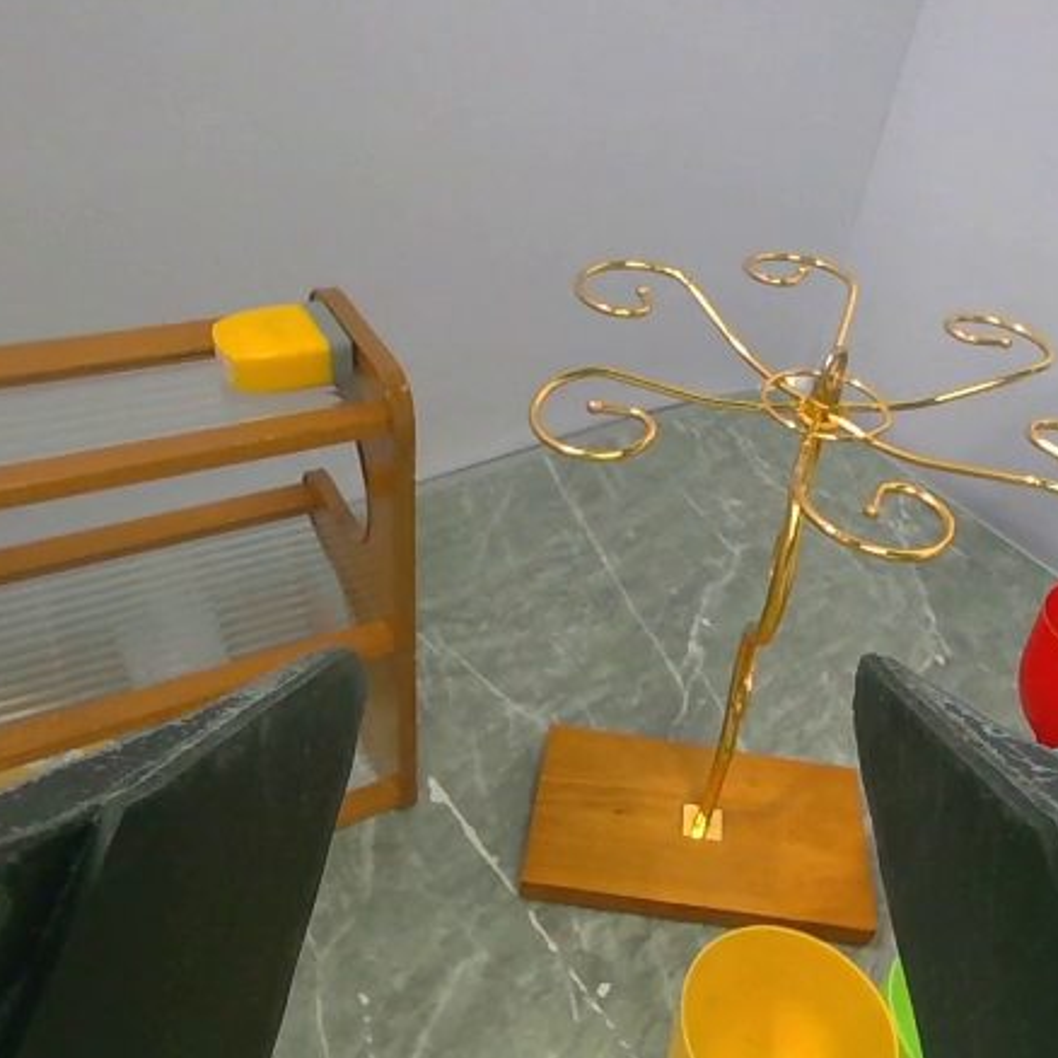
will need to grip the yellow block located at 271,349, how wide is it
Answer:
0.044 metres.
